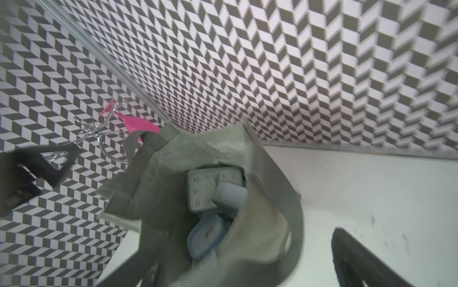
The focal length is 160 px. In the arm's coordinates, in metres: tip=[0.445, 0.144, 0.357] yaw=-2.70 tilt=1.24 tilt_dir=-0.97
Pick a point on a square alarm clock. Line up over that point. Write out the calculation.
Square alarm clock: pixel (211, 189)
Where the gripper would land: (305, 285)
Gap right in the picture ≈ -0.144 m
Gap up in the picture ≈ 0.151 m
Picture right, in the arm's axes = (cos(yaw), sin(yaw)) = (cos(-2.70), sin(-2.70)) = (-0.904, -0.427)
Picture up, in the arm's axes = (-sin(yaw), cos(yaw)) = (0.427, -0.904)
Move = gap right * picture right + gap up * picture up = -0.144 * (-0.904, -0.427) + 0.151 * (0.427, -0.904) = (0.195, -0.075) m
New position = tip + move = (0.445, 0.144) + (0.195, -0.075) = (0.640, 0.069) m
Distance to move = sqrt(0.195^2 + (-0.075)^2) = 0.209 m
Lined up before the move (within 0.02 m)? 0.209 >= 0.02, so no
